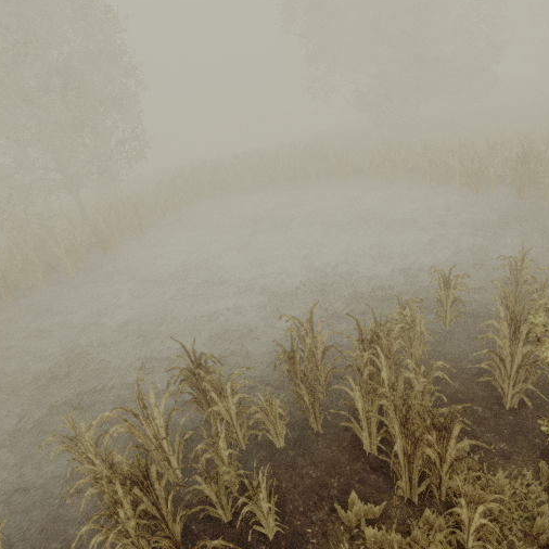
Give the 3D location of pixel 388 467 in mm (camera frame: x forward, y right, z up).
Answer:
(5064, 1654, -2759)

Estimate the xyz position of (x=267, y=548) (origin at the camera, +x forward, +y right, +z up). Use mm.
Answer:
(4517, -83, -3444)

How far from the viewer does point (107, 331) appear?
10.1m

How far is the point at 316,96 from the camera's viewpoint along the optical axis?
27358 millimetres

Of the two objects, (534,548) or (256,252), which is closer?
(534,548)

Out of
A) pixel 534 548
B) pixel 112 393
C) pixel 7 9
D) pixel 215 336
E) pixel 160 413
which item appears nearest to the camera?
pixel 534 548

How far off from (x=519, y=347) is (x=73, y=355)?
9.87 metres

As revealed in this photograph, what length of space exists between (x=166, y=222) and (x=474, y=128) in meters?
21.6

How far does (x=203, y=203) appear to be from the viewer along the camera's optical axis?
20784 millimetres

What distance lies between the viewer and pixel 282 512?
4.85 meters

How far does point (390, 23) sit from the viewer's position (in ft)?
76.3

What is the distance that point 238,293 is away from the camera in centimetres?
1053

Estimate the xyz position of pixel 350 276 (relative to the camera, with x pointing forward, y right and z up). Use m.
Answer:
(10.09, 2.24, -0.02)

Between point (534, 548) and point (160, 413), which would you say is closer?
point (534, 548)

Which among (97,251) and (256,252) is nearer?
(256,252)

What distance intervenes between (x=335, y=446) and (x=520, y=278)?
16.9 feet

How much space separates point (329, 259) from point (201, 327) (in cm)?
462

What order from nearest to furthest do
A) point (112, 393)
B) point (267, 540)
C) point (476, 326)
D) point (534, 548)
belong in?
point (534, 548) < point (267, 540) < point (476, 326) < point (112, 393)

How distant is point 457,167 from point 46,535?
16.0 meters

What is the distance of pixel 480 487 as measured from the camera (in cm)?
394
